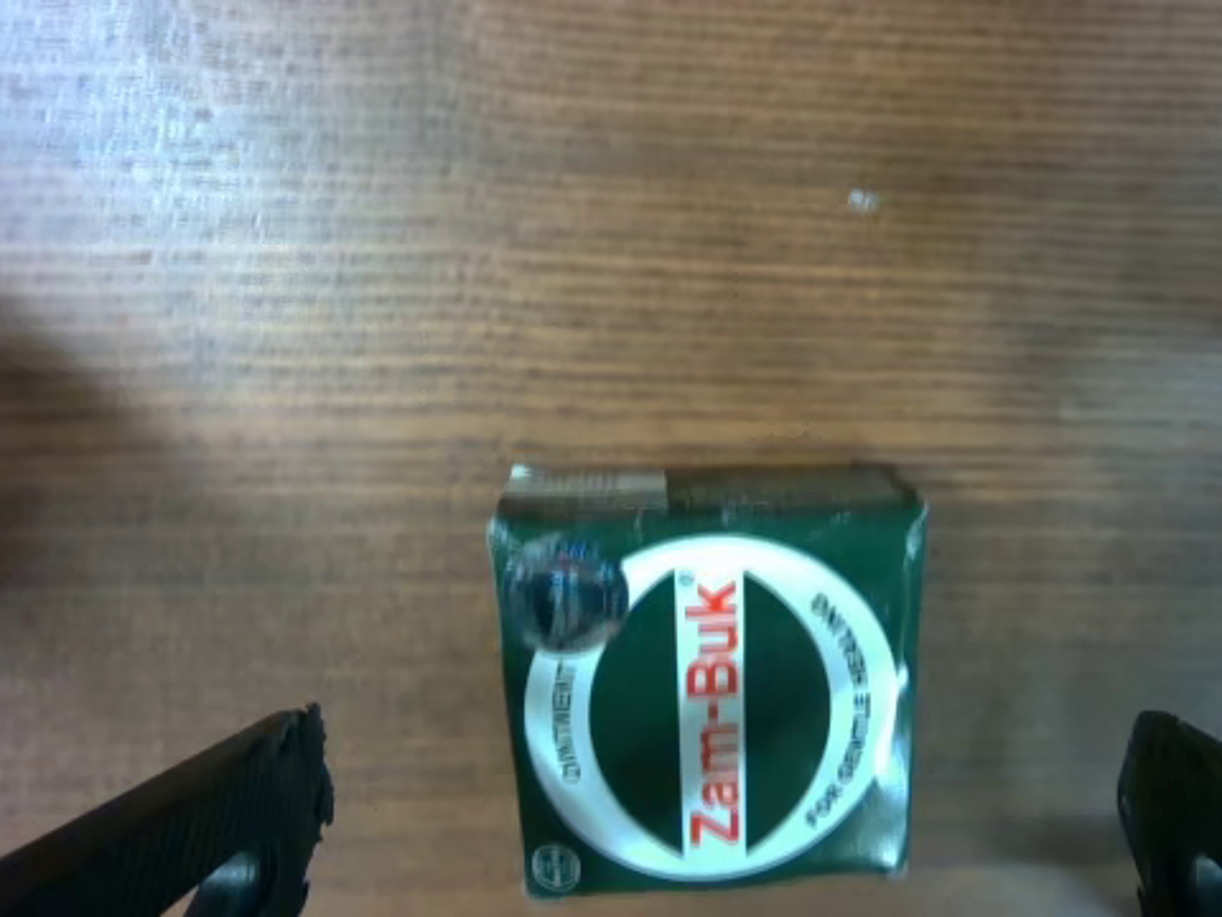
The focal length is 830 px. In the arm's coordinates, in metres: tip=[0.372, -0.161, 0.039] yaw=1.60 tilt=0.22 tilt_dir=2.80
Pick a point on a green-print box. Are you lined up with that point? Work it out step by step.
Green-print box: pixel (709, 587)
Going straight down, the gripper lands at: (709, 646)
Error right in the image ≈ 0.000 m
Error up in the image ≈ 0.009 m
Image right, in the arm's axes = (cos(yaw), sin(yaw)) = (cos(1.60), sin(1.60)) = (-0.029, 1.000)
Image up, in the arm's axes = (-sin(yaw), cos(yaw)) = (-1.000, -0.029)
Move = error right × image right + error up × image up = 0.000 × (-0.029, 1.000) + 0.009 × (-1.000, -0.029) = (-0.009, 0.000) m
Target = tip + move = (0.372, -0.161) + (-0.009, 0.000) = (0.363, -0.161) m
Distance to move = √((-0.009)² + 0.000²) = 0.009 m
Lined up (within 0.02 m)? 0.009 < 0.02, so yes
